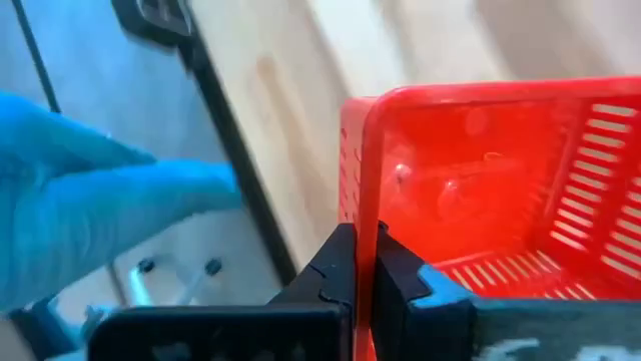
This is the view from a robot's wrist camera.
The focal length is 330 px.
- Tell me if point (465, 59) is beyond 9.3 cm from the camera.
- yes
